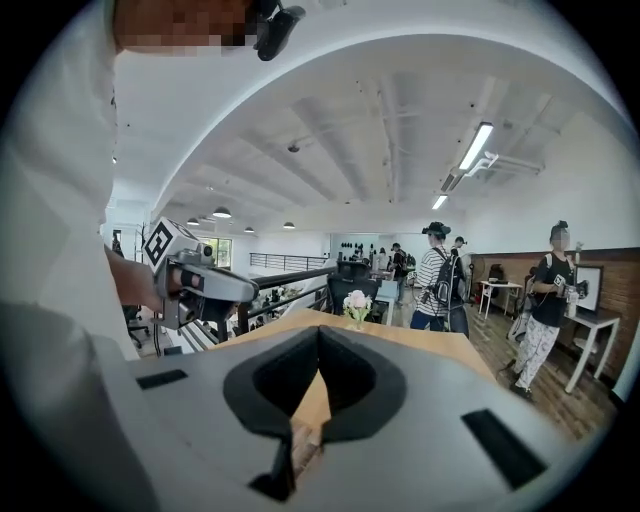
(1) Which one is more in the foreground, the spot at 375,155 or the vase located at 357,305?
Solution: The vase located at 357,305
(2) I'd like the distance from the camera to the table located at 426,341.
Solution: 0.68 m
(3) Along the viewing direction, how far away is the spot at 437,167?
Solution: 2.82 m
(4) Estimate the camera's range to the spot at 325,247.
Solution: 5.97 m
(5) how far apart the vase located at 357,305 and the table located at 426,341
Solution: 0.51 m
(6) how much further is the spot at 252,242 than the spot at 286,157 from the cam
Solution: 3.01 m
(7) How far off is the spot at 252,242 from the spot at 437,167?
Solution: 7.16 m
